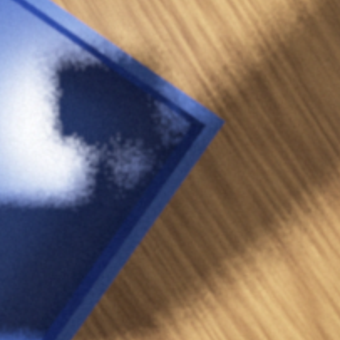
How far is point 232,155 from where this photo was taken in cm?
28.5

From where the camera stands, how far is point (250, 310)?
294 mm

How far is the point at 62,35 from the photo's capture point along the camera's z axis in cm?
26.3

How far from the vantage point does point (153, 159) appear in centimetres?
27.5

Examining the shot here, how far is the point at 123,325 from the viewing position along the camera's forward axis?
284mm

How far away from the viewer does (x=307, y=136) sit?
29.0 centimetres

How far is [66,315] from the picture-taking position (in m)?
0.26
